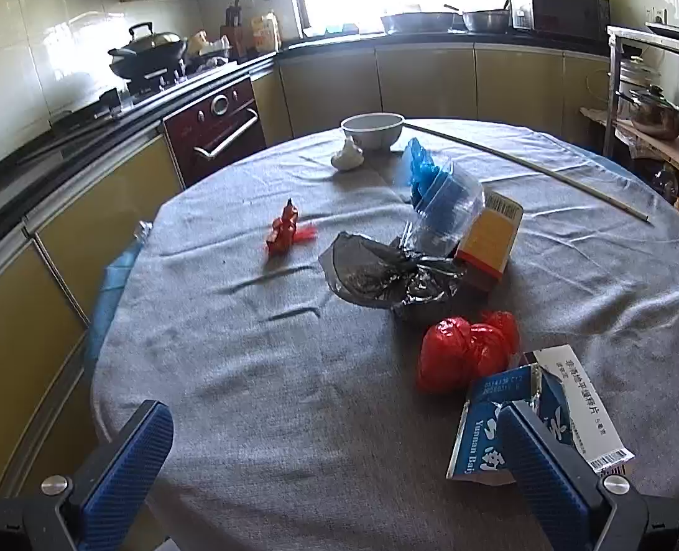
1. What is the depth value of the spot at (150,19) (centimetres)? Reply in plain English.
From the look of it, the spot at (150,19) is 136.6 centimetres from the camera.
2. Is the spot at (548,203) further back in the scene than the spot at (635,128)?
No.
3. I'd like the distance from the camera to the spot at (471,535). Use centimetres. Reply in plain English.
The camera's distance to the spot at (471,535) comes out to 18.3 centimetres.
4. Where along the depth axis is the spot at (454,478), counting from the camera (centimetres)? Reply in plain English.
The spot at (454,478) sits 20.3 centimetres from the camera.
5. Am I right that the spot at (292,253) is closer to the camera than the spot at (487,392), or not?
No.
6. Estimate the true distance between the spot at (292,253) and the spot at (150,19). Use centimetres. Reply in plain English.
The straight-line distance between the spot at (292,253) and the spot at (150,19) is 174.0 centimetres.
7. Find the distance between the spot at (454,478) and the spot at (487,392). Use centimetres. Reply in plain English.
Measured in 3D, the distance from the spot at (454,478) to the spot at (487,392) is 6.0 centimetres.
